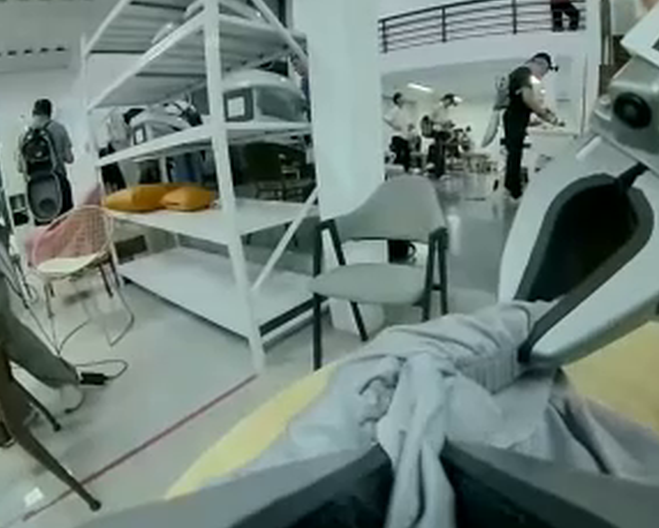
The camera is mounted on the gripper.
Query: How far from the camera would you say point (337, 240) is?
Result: 1.438 metres
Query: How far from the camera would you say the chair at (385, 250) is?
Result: 1.746 metres
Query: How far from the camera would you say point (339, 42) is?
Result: 1.335 metres
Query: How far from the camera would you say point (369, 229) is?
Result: 1.445 metres
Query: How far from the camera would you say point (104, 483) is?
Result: 0.996 metres
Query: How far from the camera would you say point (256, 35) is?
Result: 1.411 metres
